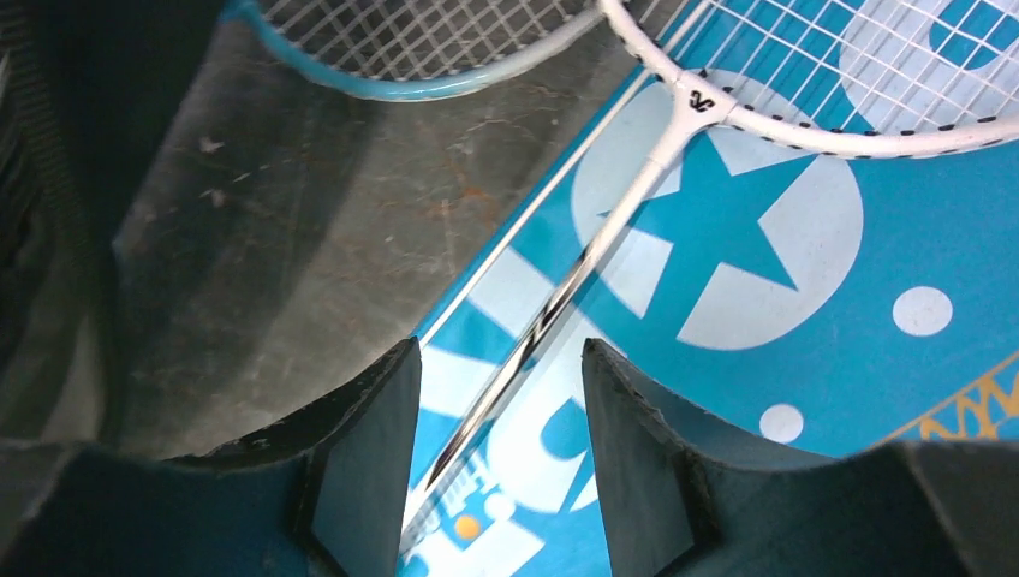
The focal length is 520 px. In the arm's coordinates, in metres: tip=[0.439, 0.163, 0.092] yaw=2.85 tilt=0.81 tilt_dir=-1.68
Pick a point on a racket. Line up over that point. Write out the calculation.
Racket: at (380, 48)
Going straight down, the gripper lands at: (532, 317)
Gap right in the image ≈ -0.062 m
Gap up in the image ≈ 0.108 m
Image right, in the arm's axes = (cos(yaw), sin(yaw)) = (cos(2.85), sin(2.85)) = (-0.958, 0.287)
Image up, in the arm's axes = (-sin(yaw), cos(yaw)) = (-0.287, -0.958)
Move = gap right * image right + gap up * image up = -0.062 * (-0.958, 0.287) + 0.108 * (-0.287, -0.958) = (0.028, -0.121) m
Target = tip + move = (0.439, 0.163) + (0.028, -0.121) = (0.467, 0.042) m
Length of the move = sqrt(0.028^2 + (-0.121)^2) = 0.124 m
Lined up before the move (within 0.02 m)? 0.124 >= 0.02, so no
